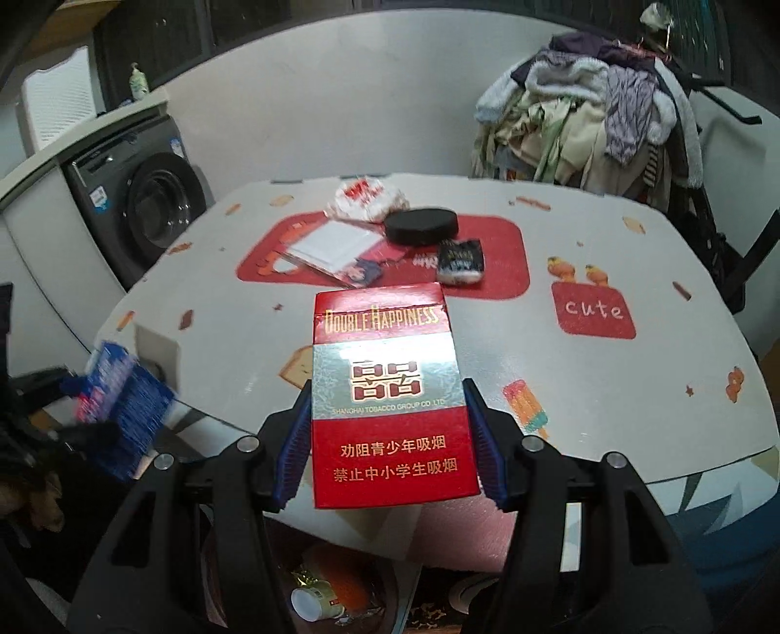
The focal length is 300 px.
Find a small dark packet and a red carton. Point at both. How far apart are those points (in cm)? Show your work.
Small dark packet: at (461, 260), depth ≈ 30.4 cm
Red carton: at (391, 439), depth ≈ 9.4 cm
Offset in the image plane ≈ 12.1 cm
Depth offset = 30.4 − 9.4 = 21.0 cm
Straight-line distance = √(offset in the image plane² + depth offset²) = √(12.1² + 21.0²) = 24.2 cm
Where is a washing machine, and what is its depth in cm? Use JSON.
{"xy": [158, 201], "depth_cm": 92.4}
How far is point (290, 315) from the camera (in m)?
0.305
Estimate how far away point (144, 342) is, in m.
0.168
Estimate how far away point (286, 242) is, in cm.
41.6
